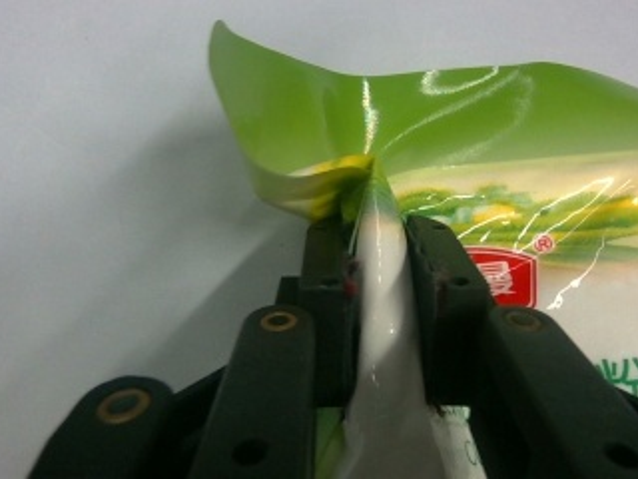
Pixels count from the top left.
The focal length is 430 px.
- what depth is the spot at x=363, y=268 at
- By my estimate, the spot at x=363, y=268 is 0.086 metres from the camera.
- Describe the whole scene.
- A black two-fingered gripper is pinching the edge of a glossy food package. The package is green at the top and pale below, with a small red logo and some green lettering. Behind it is a plain, light grey surface with soft shadows.
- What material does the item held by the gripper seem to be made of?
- Shiny, flexible plastic
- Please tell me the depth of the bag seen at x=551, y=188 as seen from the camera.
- The image puts the bag seen at x=551, y=188 at a depth of 0.095 metres.
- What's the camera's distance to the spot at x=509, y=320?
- The spot at x=509, y=320 lies at roughly 0.069 metres from the camera.
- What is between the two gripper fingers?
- A pinched fold of the package
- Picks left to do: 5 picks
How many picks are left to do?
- 5 picks
